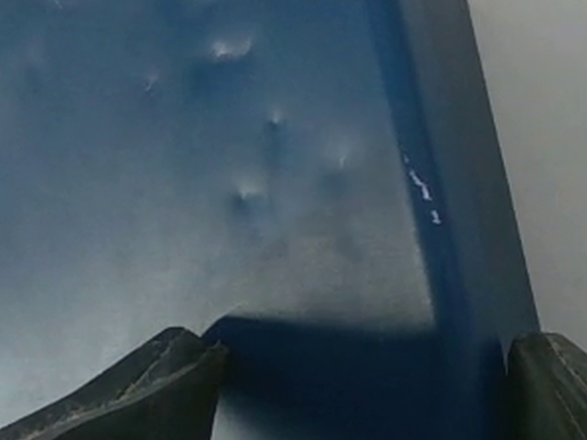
Say how much deeper pixel (104,306) sits than pixel (383,26).
Options: 23 mm | 13 mm | 40 mm | 8 mm
23 mm
Say how much deeper pixel (30,296) sits than pixel (472,278).
Options: 69 mm | 43 mm | 26 mm | 16 mm
26 mm
Along the viewing direction, how far away is pixel (54,240)?
Options: 160 mm | 78 mm | 18 mm | 38 mm
160 mm
How far from the camera would you say pixel (546,42) is?
Options: 177 mm | 272 mm
177 mm
what is distance between pixel (494,240) and pixel (383,26)
Options: 84 mm | 49 mm
49 mm
